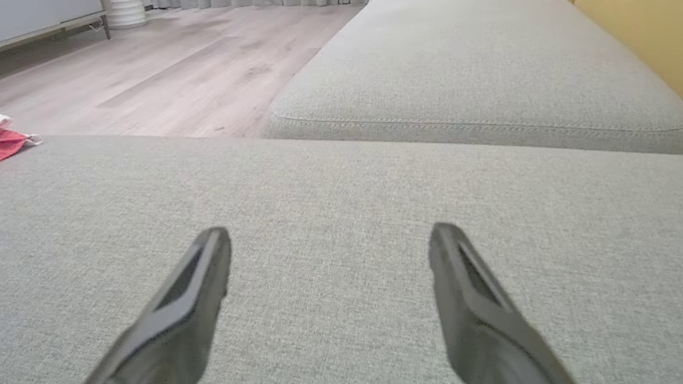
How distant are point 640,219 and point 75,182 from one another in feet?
1.33

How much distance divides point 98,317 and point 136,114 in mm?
1603

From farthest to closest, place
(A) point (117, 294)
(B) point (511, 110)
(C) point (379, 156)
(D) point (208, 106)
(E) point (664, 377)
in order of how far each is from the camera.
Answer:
(D) point (208, 106) > (B) point (511, 110) > (C) point (379, 156) > (A) point (117, 294) > (E) point (664, 377)

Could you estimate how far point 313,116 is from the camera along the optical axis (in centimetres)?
63.9

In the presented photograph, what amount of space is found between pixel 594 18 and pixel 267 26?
7.142 feet

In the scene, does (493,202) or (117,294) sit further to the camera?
(493,202)

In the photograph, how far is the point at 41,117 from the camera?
1.73 meters

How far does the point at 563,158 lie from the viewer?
410 mm

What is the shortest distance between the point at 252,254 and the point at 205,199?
0.271 feet

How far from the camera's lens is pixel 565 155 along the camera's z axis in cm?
42.5

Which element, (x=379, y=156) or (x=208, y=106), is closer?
(x=379, y=156)

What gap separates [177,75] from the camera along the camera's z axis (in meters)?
2.14

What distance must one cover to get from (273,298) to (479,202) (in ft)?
0.52

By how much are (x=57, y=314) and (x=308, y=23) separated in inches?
118.65

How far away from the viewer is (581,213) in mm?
317

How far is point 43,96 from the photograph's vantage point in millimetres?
1959

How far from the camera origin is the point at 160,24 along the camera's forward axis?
3.30 meters

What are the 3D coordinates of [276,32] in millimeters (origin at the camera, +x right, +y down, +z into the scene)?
(-375, -911, 2835)

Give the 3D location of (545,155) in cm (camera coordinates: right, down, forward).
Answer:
(17.2, -3.0, 42.5)

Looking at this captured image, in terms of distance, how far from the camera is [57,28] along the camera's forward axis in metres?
2.56

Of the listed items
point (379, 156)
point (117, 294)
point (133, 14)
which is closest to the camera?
point (117, 294)

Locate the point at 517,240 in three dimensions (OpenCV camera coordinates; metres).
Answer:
(0.102, 0.028, 0.292)

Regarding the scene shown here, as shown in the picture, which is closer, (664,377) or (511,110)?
(664,377)
